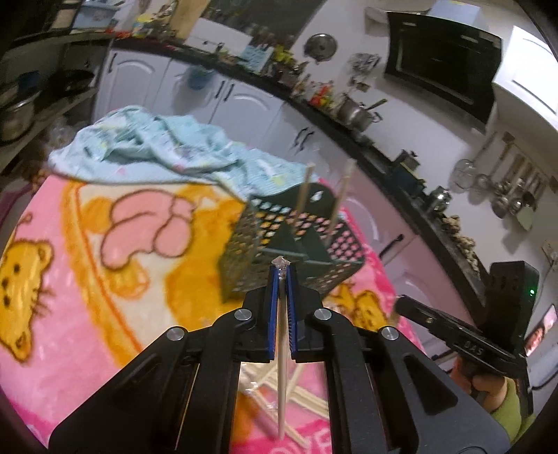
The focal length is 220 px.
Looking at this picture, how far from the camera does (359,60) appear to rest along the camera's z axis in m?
1.441

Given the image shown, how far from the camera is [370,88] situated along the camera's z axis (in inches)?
54.69

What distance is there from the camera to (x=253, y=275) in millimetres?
238

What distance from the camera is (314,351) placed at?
64mm

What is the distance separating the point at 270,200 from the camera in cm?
26.0

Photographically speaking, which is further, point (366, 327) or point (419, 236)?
point (419, 236)

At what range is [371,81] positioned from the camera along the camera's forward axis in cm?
137.7

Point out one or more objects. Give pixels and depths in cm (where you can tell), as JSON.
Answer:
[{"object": "crumpled light blue cloth", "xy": [157, 153], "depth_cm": 35.2}, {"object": "plastic-wrapped wooden chopstick", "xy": [280, 366]}, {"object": "dark green mesh utensil basket", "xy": [244, 258]}, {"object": "pink cartoon blanket", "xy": [87, 279]}]

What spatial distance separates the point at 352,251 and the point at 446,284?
40.4 cm

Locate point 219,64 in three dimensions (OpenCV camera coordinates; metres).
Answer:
(-0.359, -0.949, 1.005)

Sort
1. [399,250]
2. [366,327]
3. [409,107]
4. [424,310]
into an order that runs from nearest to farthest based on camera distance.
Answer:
1. [424,310]
2. [366,327]
3. [399,250]
4. [409,107]

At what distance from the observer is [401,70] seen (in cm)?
102.3

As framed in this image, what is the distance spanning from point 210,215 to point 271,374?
266 millimetres

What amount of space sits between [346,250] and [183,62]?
4.338 feet

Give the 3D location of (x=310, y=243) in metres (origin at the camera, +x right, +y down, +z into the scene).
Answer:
(0.045, 0.029, 0.301)

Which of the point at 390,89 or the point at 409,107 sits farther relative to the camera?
the point at 390,89

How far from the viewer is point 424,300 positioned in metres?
0.496

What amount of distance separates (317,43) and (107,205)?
204.3 cm
